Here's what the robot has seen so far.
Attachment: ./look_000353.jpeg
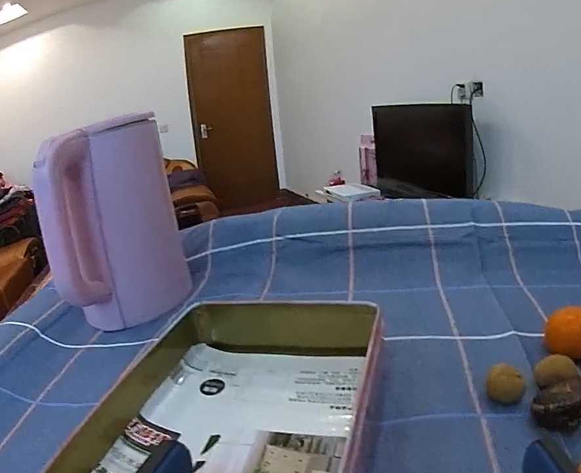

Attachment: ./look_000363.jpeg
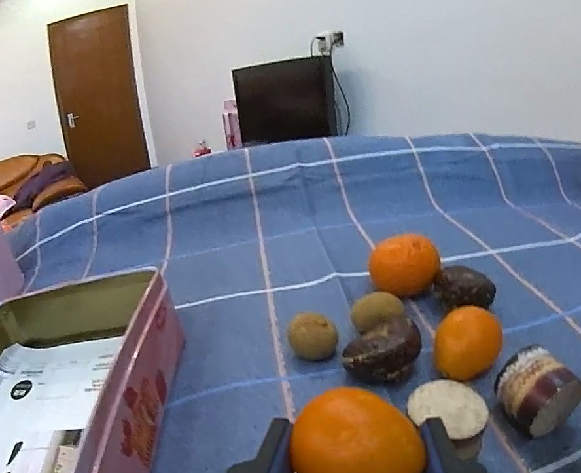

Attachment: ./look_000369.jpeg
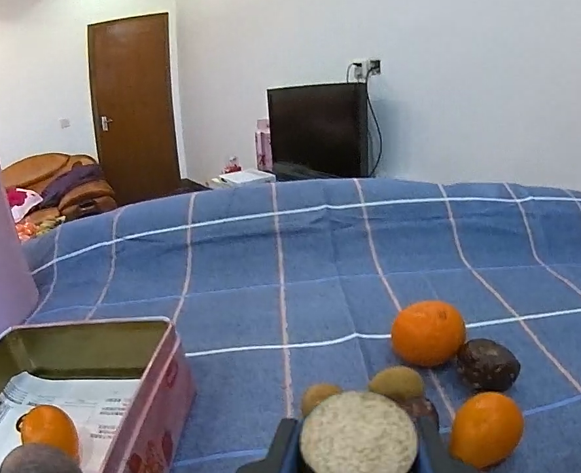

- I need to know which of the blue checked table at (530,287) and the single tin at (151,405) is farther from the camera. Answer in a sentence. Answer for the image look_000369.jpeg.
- Of the blue checked table at (530,287) and the single tin at (151,405), the more remote from the camera is the blue checked table.
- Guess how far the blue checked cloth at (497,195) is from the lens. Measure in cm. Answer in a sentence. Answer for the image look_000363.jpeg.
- The distance between the lens and the blue checked cloth at (497,195) is 40 centimetres.
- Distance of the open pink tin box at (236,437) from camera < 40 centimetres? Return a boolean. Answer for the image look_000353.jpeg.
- True
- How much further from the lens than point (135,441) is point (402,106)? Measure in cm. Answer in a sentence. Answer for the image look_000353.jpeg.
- The distance from the camera to point (402,106) exceeds that to point (135,441) by 168 centimetres.
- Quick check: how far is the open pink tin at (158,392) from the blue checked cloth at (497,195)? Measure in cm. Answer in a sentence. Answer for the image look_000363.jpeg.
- Between the open pink tin at (158,392) and the blue checked cloth at (497,195), the distance is 39 centimetres.
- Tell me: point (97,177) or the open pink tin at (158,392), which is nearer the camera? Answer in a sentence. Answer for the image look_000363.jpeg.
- Comparing point (97,177) and the open pink tin at (158,392), the smaller distance from the camera belongs to the open pink tin at (158,392).
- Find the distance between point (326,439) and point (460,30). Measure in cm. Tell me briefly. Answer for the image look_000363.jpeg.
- From point (326,439) to point (460,30) it is 141 centimetres.
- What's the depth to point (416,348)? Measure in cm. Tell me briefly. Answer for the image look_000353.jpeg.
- The distance from the camera to point (416,348) is 28 centimetres.
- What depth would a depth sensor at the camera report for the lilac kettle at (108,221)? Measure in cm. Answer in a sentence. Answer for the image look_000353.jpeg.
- From the lens, the lilac kettle at (108,221) is about 37 centimetres away.
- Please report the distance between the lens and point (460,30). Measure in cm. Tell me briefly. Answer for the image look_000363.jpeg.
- Point (460,30) sits 115 centimetres from the camera.
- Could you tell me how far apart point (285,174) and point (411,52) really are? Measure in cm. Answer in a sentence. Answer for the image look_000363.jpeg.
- The actual distance between point (285,174) and point (411,52) is close to 121 centimetres.
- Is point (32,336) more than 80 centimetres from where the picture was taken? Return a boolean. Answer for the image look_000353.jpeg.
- False
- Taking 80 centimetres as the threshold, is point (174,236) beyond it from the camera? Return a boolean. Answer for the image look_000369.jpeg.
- False
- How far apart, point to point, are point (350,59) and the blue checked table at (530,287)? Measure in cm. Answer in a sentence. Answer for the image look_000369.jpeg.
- Between point (350,59) and the blue checked table at (530,287), the distance is 170 centimetres.
